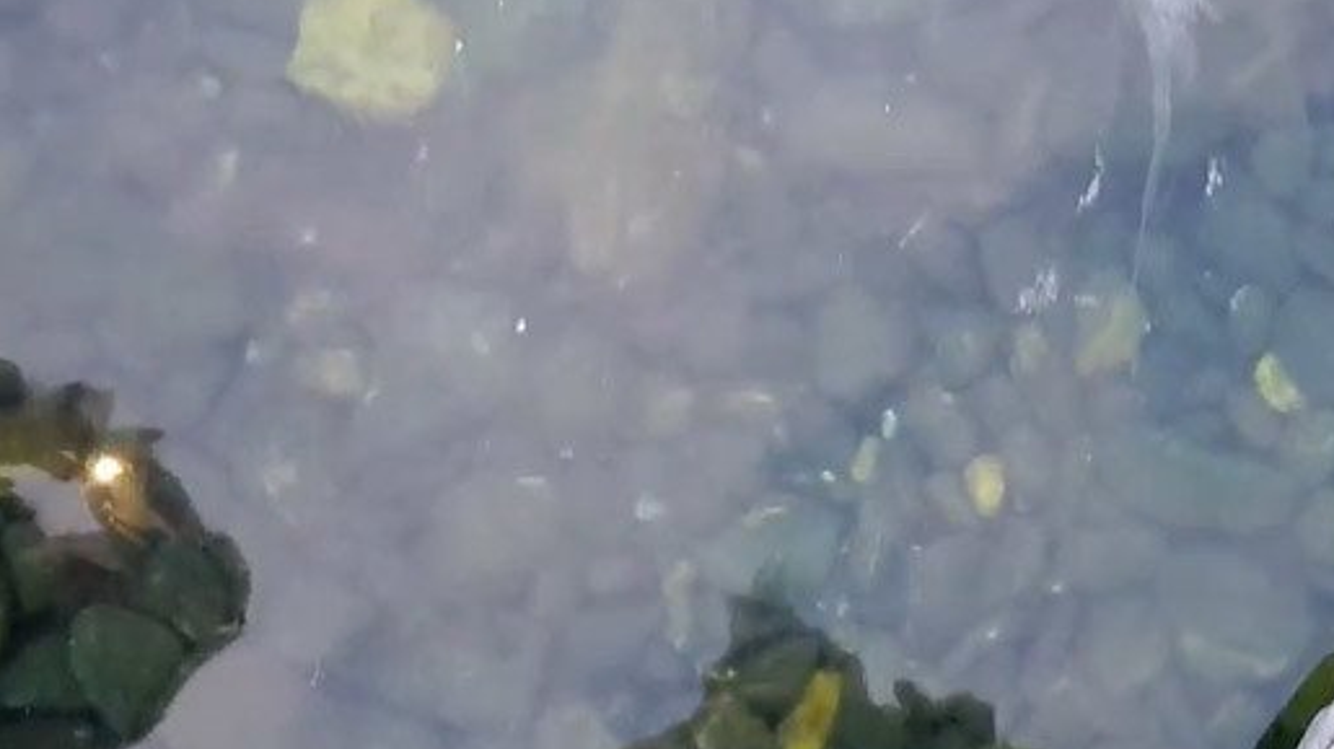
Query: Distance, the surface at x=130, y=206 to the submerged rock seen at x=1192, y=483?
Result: 40.1 cm
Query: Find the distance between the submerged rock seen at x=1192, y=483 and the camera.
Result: 96.2 cm
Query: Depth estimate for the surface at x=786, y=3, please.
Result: 96.3 cm
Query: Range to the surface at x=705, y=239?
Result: 96.2 cm
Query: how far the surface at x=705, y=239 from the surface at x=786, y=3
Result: 9.1 cm
